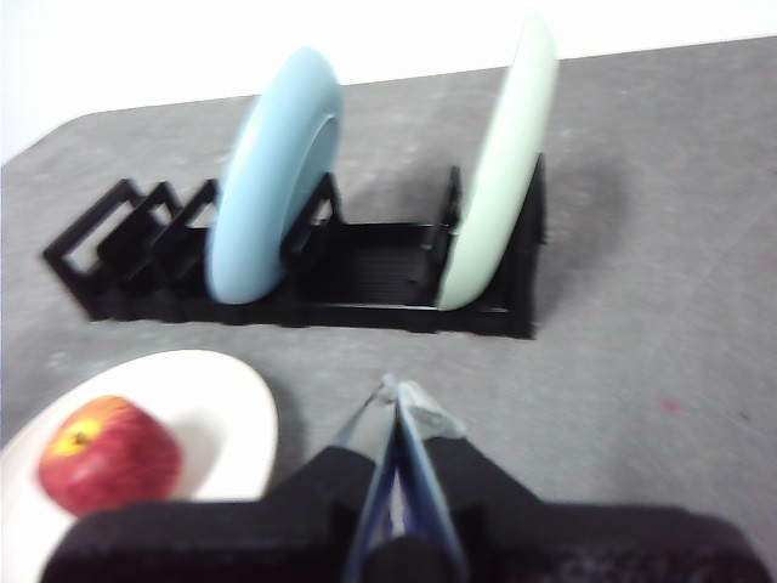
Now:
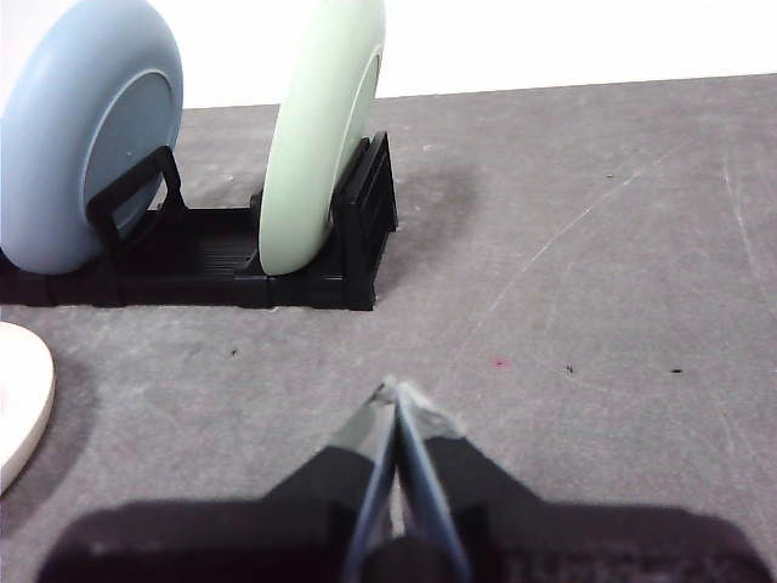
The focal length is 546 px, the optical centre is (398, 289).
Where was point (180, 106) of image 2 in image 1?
[340, 132]
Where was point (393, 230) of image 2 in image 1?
[544, 242]
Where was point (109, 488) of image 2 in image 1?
hidden
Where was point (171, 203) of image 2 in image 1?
[334, 222]
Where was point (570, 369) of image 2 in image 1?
[745, 418]
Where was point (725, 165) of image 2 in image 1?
out of view
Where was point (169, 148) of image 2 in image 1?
[331, 174]
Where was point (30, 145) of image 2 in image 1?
[243, 217]
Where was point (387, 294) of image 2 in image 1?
[547, 321]
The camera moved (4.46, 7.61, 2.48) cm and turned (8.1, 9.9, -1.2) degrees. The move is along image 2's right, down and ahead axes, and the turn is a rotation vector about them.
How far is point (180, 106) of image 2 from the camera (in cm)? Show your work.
Match in image 1: (340, 132)
Lens distortion: small
Without the rotation = (340, 132) rotated by (-8.1, -9.9, 1.2) degrees = (248, 207)
Parallax in y = 207 − 106 = 101 px
Pixels from centre = 207 − 289 = -82 px
Depth = (focal length × move down − pixels from centre × move ahead) ÷ parallax = (546 × 7.61 − (-82) × 2.48) ÷ 101 = (4155.06 − (-203.36)) ÷ 101 = 4358.42 ÷ 101 = 43.2 cm
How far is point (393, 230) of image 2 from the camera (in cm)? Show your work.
Match in image 1: (544, 242)
Lens distortion: small
Without the rotation = (544, 242) rotated by (-8.1, -9.9, 1.2) degrees = (446, 322)
Parallax in y = 322 − 230 = 92 px
Pixels from centre = 322 − 289 = 33 px
Depth = (focal length × move down − pixels from centre × move ahead) ÷ parallax = (546 × 7.61 − 33 × 2.48) ÷ 92 = (4155.06 − 81.84) ÷ 92 = 4073.22 ÷ 92 = 44.3 cm
